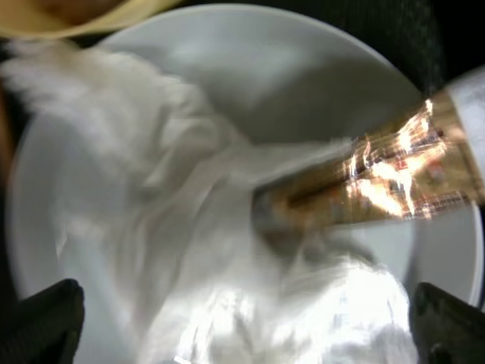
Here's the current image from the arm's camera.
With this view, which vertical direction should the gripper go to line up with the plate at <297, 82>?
up
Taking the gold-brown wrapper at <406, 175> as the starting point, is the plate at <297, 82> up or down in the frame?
up
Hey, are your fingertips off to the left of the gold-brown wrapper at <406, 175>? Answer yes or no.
yes
